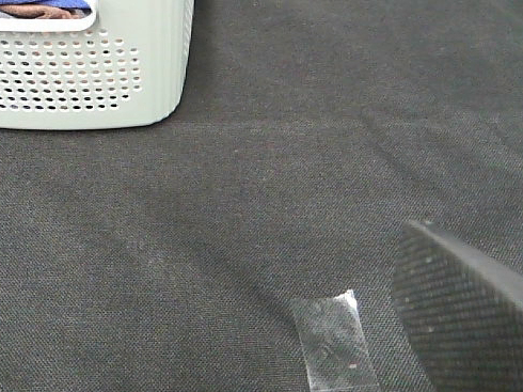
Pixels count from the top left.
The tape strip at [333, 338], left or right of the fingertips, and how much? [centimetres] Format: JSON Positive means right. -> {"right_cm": 10.0}
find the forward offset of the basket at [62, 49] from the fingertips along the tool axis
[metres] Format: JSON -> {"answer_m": 0.278}
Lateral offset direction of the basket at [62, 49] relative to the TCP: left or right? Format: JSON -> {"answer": "left"}
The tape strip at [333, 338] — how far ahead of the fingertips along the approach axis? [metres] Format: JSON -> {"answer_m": 0.176}
